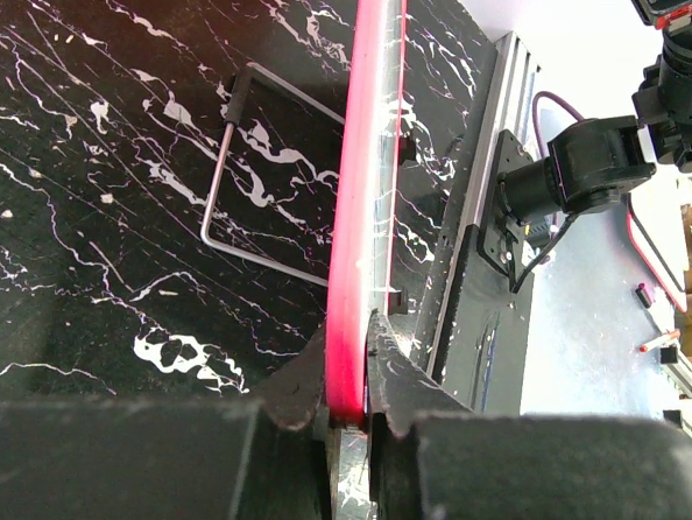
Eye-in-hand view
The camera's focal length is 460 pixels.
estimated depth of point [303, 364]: 10.0 centimeters
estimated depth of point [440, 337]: 43.0 centimeters
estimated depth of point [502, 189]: 52.4 centimeters
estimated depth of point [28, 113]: 25.3 centimeters
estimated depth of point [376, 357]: 10.2 centimeters
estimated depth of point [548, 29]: 67.8 centimeters
